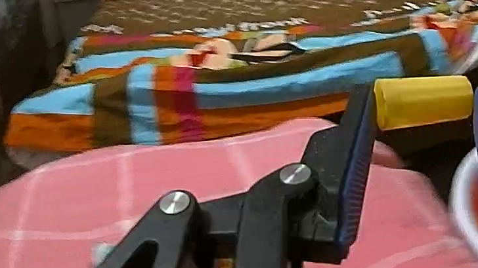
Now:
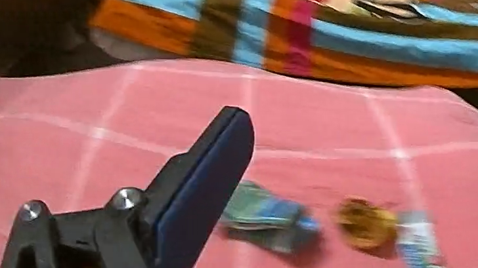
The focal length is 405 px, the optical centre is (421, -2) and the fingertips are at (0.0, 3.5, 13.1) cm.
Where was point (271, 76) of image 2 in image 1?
[149, 148]
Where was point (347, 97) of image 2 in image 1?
[211, 150]
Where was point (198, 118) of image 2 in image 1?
[91, 201]
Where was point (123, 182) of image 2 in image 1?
out of view
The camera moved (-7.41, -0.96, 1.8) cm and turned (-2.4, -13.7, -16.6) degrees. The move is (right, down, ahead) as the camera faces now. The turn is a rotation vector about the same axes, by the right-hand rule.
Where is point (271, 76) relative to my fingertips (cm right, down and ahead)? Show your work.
In image 1: (149, 148)
Lens distortion: too large to triangulate
Depth ≈ 32.3 cm
Right of the camera ≈ -12.7 cm
Down from the camera ≈ 6.6 cm
Offset = (right, down, depth) - fingertips = (-12.7, 6.6, 32.3) - (0.0, 3.5, 13.1) = (-12.7, 3.1, 19.2) cm
Between the fingers? no
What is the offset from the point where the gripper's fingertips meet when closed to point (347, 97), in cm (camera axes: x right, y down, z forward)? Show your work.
In image 1: (211, 150)
Lens distortion: too large to triangulate
Depth ≈ 32.6 cm
Right of the camera ≈ -6.1 cm
Down from the camera ≈ 8.3 cm
Offset = (right, down, depth) - fingertips = (-6.1, 8.3, 32.6) - (0.0, 3.5, 13.1) = (-6.1, 4.8, 19.5) cm
Between the fingers? no
